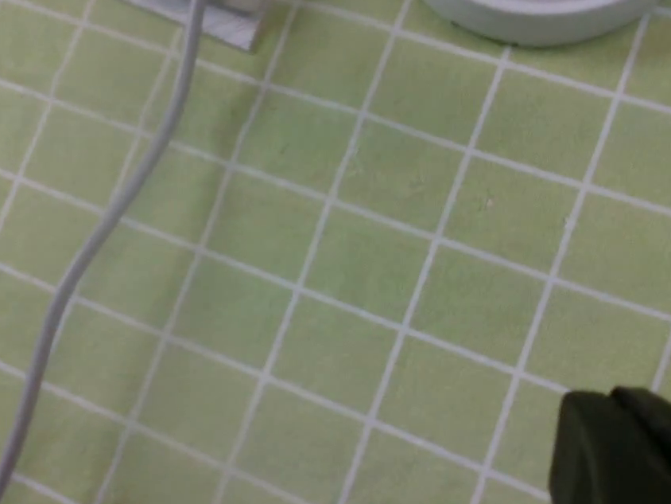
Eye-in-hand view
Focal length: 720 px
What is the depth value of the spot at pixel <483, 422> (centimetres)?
28.0
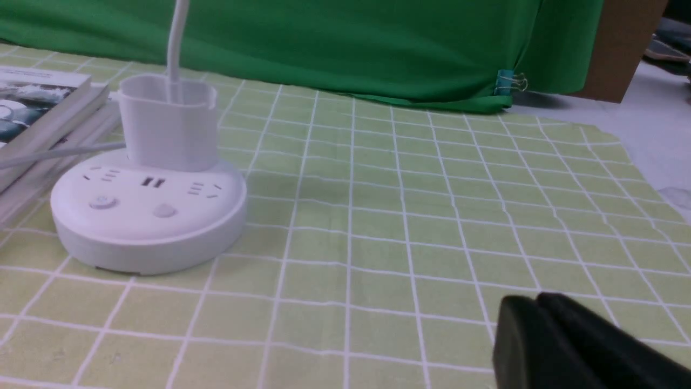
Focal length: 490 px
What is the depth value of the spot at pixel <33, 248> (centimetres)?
33.3
